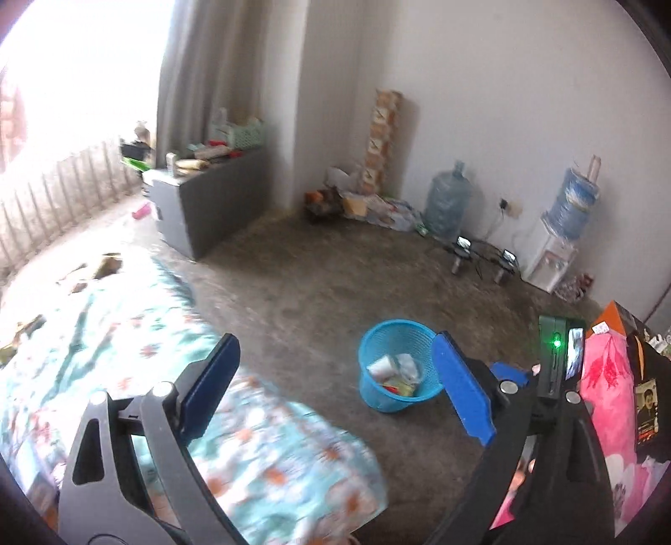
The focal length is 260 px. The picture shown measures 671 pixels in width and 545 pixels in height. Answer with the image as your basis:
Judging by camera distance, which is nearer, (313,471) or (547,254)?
(313,471)

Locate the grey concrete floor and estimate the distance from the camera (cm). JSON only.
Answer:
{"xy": [293, 284], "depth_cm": 109.5}

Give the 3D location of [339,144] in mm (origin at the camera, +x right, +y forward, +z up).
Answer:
(13, 1658, 853)

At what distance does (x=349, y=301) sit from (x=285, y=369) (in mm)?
394

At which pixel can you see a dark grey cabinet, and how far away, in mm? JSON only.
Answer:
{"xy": [209, 201], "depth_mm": 1073}

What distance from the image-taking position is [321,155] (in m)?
1.54

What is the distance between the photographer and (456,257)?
127.2 cm

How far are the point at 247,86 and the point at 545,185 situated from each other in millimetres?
1910

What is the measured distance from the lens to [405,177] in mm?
1674

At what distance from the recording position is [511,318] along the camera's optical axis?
3.470ft

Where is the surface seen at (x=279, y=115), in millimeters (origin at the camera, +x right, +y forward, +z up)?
(-315, 1219, 838)

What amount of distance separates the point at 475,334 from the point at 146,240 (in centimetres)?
180.1

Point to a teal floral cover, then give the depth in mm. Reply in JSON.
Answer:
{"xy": [138, 356], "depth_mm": 248}

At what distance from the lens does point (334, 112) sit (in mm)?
1440

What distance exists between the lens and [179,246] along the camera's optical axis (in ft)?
3.69

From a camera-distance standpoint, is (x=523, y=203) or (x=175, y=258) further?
(x=523, y=203)

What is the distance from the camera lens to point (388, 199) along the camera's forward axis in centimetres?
162.4

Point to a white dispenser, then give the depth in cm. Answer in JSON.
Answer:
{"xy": [553, 255], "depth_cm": 113.7}

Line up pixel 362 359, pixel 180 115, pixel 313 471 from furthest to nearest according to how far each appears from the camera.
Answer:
pixel 180 115 > pixel 362 359 > pixel 313 471

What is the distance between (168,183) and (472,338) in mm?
1447

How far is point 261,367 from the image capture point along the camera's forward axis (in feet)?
2.60
